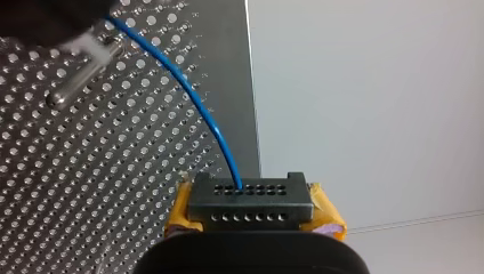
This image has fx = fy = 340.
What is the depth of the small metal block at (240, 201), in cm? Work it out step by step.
Real size ≈ 4.4 cm
Opposite edges: (188, 202), (310, 201)
Size in pixels = √((310 - 188)² + (202 - 201)²) = 122 px
Depth = focal length × real size / size in pixels = 340 × 4.4 / 122 = 12.3 cm
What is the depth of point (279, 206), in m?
0.123
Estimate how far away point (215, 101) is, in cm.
37.9
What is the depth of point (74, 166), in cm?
40.2
